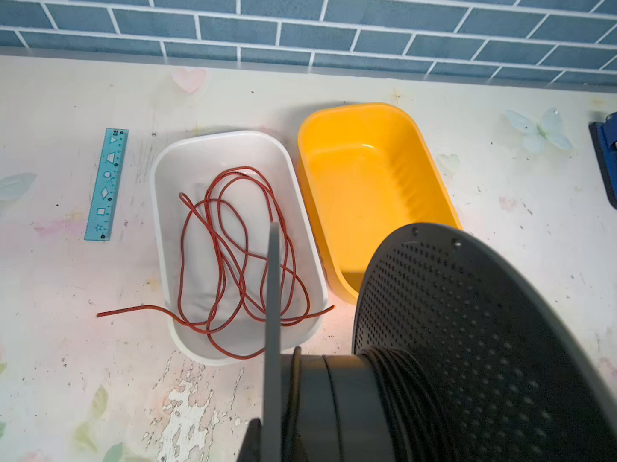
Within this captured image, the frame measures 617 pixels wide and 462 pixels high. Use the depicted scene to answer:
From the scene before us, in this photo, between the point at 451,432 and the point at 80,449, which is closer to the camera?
the point at 451,432

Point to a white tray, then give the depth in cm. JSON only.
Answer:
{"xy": [171, 170], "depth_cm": 34.3}

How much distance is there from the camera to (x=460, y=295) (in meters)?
0.100

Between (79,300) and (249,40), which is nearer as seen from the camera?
(79,300)

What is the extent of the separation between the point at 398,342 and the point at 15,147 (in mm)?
517

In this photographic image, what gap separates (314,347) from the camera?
0.341 metres

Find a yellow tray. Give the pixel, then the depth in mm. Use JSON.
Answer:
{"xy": [371, 180], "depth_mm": 449}

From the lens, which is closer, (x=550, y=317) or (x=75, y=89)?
(x=550, y=317)

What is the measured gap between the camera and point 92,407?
0.263 metres

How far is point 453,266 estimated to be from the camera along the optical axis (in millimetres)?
105

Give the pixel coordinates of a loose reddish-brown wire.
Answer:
[238,250]

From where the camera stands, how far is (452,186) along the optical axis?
0.480 metres

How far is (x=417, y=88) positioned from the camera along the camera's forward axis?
543 millimetres

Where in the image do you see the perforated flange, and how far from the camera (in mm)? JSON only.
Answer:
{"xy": [498, 352], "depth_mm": 83}

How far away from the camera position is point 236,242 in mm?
363

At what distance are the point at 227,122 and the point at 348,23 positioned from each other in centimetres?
23.8

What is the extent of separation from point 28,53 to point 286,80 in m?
0.413

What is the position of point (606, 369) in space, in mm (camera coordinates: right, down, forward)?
(382, 171, 416)

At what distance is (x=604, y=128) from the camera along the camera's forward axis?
0.571m

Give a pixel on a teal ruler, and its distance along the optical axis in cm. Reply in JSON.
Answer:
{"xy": [107, 184], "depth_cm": 36.1}

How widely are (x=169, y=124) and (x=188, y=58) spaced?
14.4 centimetres

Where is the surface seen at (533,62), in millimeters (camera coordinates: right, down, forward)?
(385, -270, 604)
